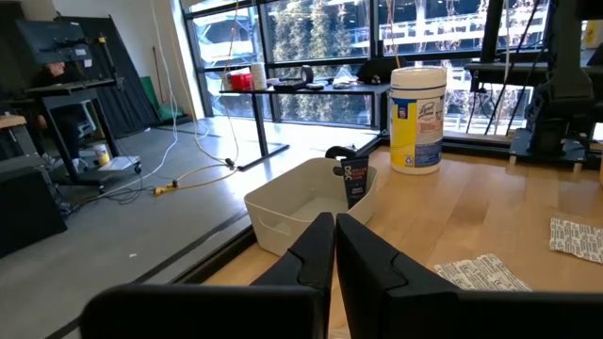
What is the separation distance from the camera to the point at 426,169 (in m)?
0.635

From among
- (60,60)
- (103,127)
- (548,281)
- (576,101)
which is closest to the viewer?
(548,281)

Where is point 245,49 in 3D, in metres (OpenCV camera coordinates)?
(-0.805, -1.685, 4.160)

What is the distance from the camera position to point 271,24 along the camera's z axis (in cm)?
379.8

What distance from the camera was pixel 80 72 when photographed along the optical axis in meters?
2.588

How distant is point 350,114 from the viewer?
3.644 m

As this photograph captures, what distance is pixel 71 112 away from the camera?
9.055ft

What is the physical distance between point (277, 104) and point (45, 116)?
8.250ft

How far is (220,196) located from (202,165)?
0.828 meters

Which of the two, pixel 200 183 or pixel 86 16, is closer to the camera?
pixel 200 183

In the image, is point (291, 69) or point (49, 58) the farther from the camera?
point (291, 69)

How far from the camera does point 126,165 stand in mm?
2996

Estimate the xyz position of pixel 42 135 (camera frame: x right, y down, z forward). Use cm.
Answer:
(-238.5, -34.2, 275.2)

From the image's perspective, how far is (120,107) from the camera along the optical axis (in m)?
4.383

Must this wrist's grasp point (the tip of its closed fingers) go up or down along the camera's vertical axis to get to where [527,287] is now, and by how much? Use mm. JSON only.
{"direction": "down", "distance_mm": 114}

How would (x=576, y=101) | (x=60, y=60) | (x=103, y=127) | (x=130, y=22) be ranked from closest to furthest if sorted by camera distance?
1. (x=576, y=101)
2. (x=60, y=60)
3. (x=103, y=127)
4. (x=130, y=22)

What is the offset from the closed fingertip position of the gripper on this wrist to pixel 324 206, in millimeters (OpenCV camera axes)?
(27, 43, 447)

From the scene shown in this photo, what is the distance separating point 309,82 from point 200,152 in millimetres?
1832

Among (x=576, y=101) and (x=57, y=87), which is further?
(x=57, y=87)

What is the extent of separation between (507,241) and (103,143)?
3.701 meters

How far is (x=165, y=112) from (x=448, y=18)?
13.732 ft

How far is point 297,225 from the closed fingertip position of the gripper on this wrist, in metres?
0.278

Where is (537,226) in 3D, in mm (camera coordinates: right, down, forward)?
(347, 80, 449)

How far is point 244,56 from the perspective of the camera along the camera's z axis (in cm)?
420.9

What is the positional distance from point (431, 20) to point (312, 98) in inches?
61.32

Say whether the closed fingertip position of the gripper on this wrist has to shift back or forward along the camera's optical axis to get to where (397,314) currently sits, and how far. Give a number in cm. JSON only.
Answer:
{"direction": "back", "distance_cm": 5.7}

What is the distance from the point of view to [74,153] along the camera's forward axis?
2.821 meters
